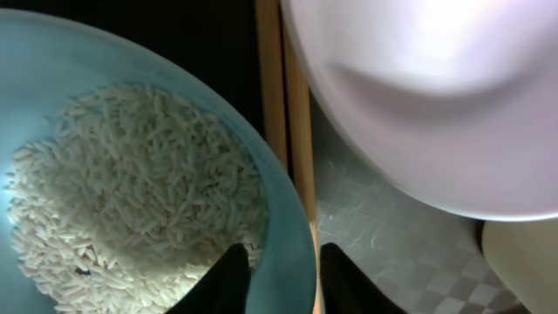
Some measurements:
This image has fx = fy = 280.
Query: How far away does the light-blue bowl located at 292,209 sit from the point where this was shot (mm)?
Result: 102mm
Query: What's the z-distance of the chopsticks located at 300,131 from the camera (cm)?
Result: 10.2cm
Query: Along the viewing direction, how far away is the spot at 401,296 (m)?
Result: 0.134m
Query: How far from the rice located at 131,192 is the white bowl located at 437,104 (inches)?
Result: 4.6in
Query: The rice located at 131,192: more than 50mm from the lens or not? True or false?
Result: true
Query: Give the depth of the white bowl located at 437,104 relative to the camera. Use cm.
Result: 10.5cm
